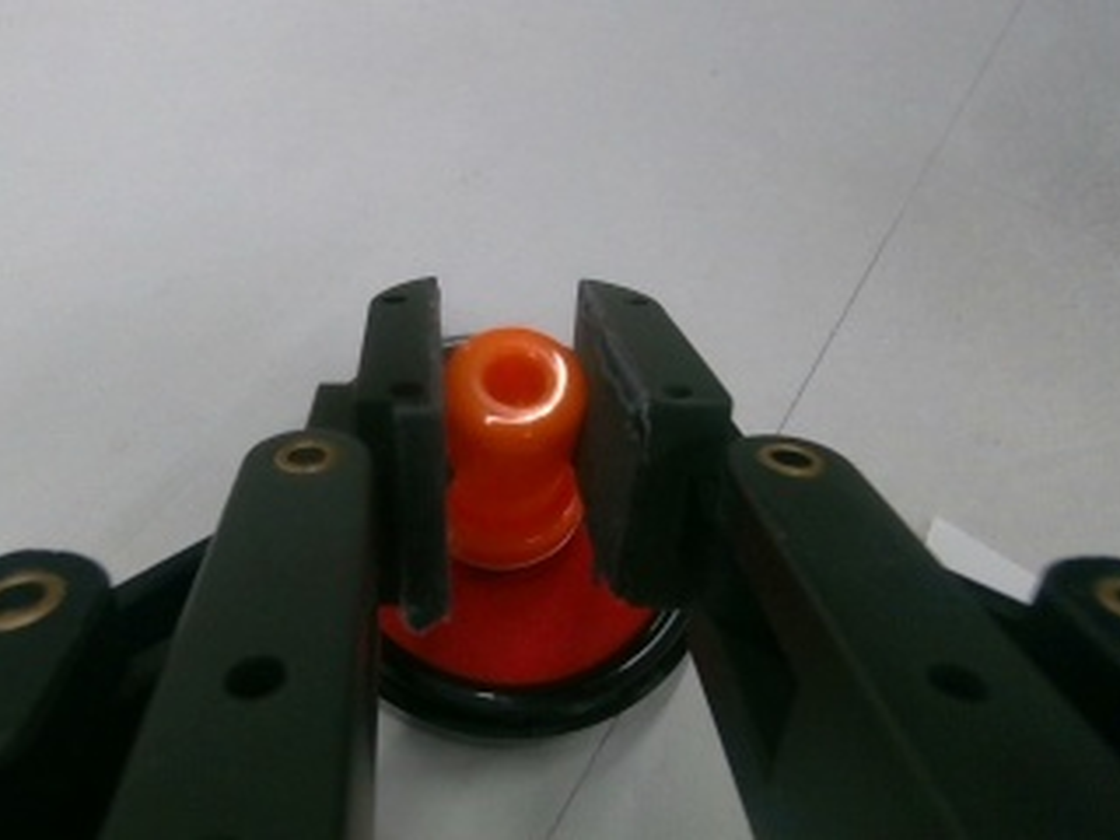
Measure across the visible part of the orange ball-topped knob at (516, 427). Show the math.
Physical span ≈ 3.2 cm
Endpoints: (516, 330), (516, 565)
Span in pixels = 565 - 330 = 235 px
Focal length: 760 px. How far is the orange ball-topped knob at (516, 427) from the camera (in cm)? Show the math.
Depth = focal length * physical span / span in pixels = 760 * 3.2 / 235 = 10.3 cm
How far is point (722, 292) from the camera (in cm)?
16.4
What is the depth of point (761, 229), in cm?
17.5
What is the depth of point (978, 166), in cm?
19.4
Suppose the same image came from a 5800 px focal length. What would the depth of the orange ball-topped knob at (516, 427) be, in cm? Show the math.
Depth = focal length * physical span / span in pixels = 5800 * 3.2 / 235 = 79.0 cm
